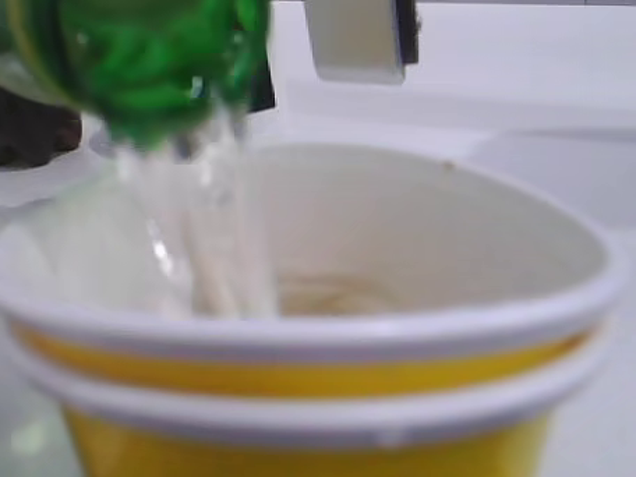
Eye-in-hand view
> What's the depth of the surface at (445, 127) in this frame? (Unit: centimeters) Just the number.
40.4
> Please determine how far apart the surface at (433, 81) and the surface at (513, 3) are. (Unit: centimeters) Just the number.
29.9
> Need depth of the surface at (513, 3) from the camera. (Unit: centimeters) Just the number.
71.9
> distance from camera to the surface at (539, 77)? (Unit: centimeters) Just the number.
47.3
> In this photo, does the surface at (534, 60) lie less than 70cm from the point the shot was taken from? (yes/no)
Yes.
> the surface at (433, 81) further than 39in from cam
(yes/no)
No.
